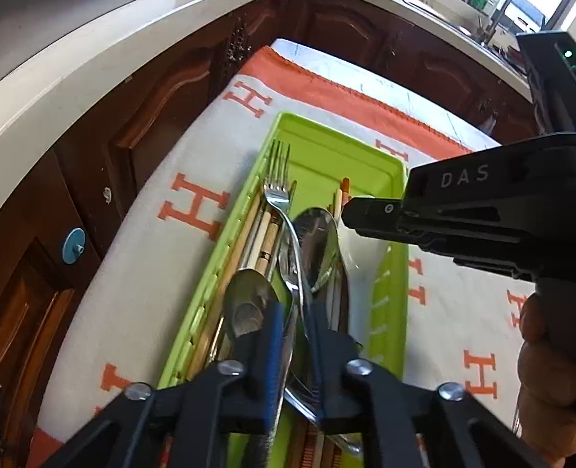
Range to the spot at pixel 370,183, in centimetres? 27.0 centimetres
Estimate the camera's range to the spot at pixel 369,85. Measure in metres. 0.434 metres
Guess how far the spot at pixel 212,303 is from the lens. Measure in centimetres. 17.6 centimetres
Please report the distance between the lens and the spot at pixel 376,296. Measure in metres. 0.202 metres
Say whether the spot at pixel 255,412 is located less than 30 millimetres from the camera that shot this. No
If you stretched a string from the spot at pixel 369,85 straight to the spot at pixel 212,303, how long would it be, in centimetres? 41.7 centimetres
